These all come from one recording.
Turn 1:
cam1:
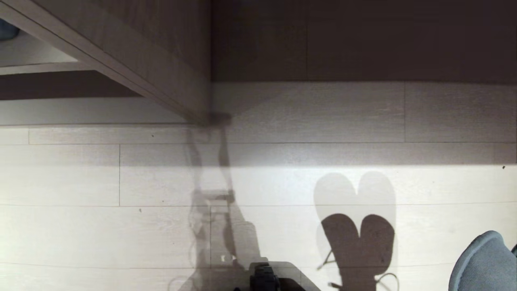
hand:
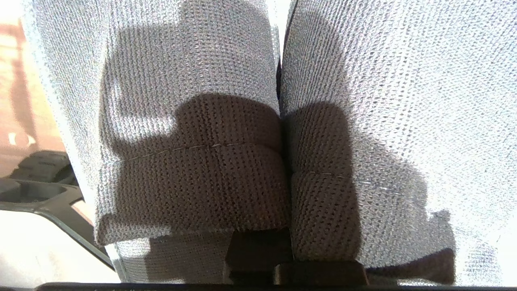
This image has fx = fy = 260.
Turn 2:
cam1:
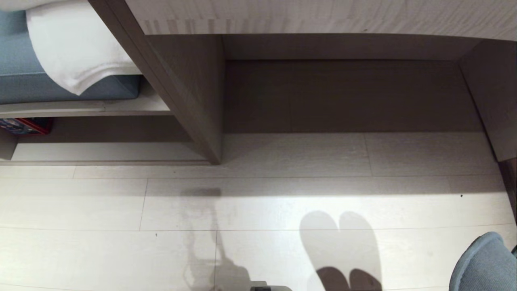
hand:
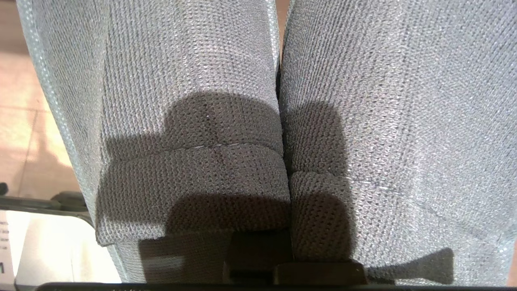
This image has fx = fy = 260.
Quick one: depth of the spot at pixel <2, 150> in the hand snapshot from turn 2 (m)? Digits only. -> 0.570
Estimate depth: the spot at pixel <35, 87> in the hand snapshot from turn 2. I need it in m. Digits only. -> 0.593
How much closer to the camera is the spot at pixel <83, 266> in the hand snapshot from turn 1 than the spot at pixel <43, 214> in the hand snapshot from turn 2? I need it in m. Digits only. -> 0.056
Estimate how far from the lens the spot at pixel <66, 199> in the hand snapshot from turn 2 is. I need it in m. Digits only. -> 0.463
